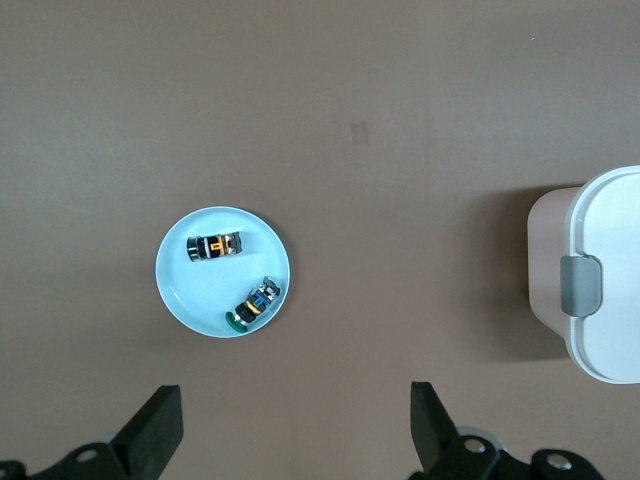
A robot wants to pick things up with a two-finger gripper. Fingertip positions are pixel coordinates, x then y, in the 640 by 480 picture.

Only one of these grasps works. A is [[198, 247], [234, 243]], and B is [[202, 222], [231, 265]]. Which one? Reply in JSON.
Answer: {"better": "B", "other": "too_narrow"}

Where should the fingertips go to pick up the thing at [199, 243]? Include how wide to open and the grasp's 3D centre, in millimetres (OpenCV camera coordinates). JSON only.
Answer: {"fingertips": [[212, 227], [219, 262]], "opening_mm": 50, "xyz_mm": [-149, 1, 541]}

